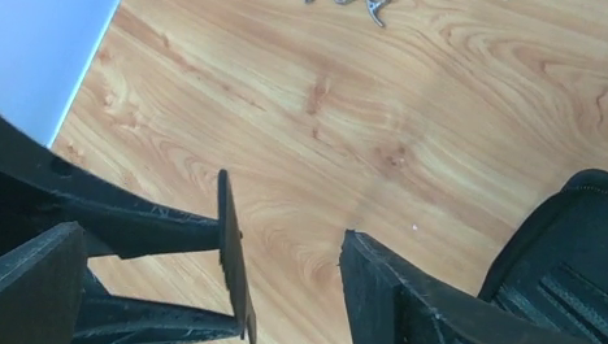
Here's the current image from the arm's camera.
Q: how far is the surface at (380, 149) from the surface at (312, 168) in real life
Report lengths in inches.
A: around 2.4 in
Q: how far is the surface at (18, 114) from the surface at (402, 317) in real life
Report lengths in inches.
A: around 29.0 in
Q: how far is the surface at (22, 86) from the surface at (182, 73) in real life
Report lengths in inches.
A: around 10.7 in
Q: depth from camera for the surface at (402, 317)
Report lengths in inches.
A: around 3.8 in
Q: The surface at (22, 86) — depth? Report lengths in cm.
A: around 69.1 cm
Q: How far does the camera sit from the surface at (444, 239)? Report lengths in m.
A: around 0.403 m
